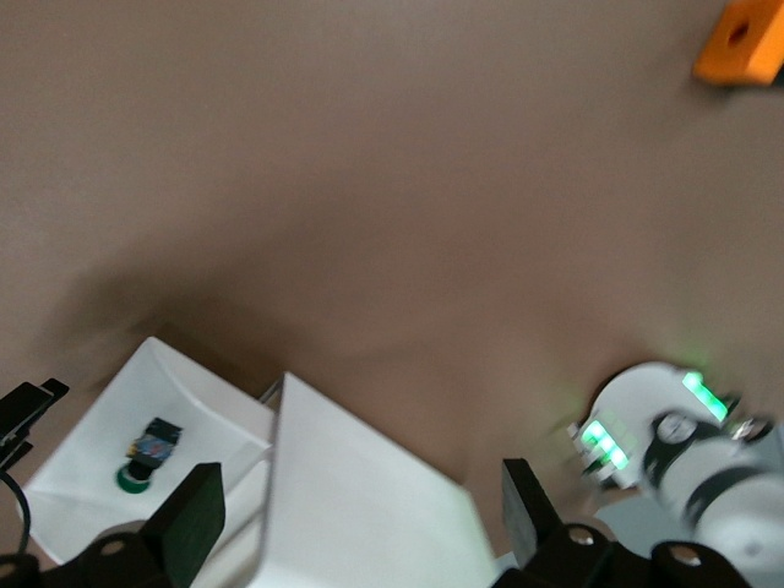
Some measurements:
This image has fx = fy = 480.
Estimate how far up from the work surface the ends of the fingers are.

I'd estimate 400 mm.

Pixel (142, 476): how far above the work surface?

Its height is 86 mm.

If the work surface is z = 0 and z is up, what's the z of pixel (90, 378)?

Its height is 0 mm.

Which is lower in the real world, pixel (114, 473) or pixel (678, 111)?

Pixel (678, 111) is lower.

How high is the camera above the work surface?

The camera is at 525 mm.

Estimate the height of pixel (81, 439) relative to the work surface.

Its height is 94 mm.

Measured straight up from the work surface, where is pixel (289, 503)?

It's 217 mm up.

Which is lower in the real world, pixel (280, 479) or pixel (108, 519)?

It's pixel (108, 519).

